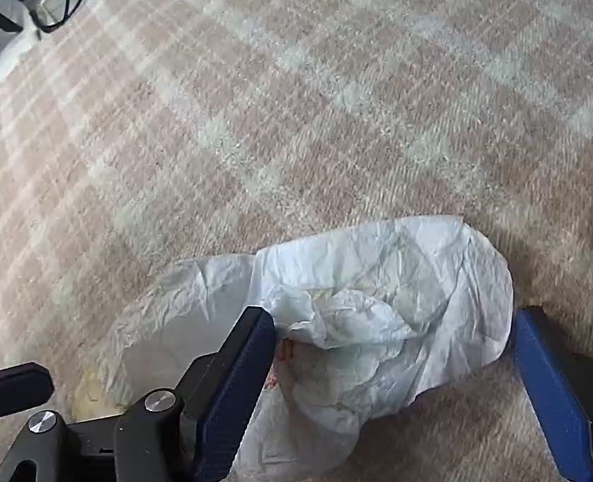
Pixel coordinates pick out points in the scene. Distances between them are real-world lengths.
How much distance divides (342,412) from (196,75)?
0.162 m

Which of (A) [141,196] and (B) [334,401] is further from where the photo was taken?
(A) [141,196]

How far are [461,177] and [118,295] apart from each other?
5.36 inches

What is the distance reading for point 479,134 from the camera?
0.138 m

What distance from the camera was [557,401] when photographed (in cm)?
7.3

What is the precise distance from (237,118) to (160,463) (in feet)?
0.464

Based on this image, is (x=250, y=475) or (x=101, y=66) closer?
(x=250, y=475)

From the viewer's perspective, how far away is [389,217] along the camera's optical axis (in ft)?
0.455

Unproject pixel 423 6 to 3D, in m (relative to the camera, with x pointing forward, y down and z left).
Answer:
(0.169, -0.105, -0.053)

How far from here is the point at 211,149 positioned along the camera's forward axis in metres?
0.175

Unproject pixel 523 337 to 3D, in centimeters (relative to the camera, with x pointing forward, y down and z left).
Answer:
(9.8, 2.6, -5.6)

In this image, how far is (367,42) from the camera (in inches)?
6.71

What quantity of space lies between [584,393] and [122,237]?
16.9 centimetres

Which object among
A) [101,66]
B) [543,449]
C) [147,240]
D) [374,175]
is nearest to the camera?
[543,449]

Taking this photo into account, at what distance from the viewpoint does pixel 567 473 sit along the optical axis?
63mm

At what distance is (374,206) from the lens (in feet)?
0.465

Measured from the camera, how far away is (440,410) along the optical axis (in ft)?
0.361
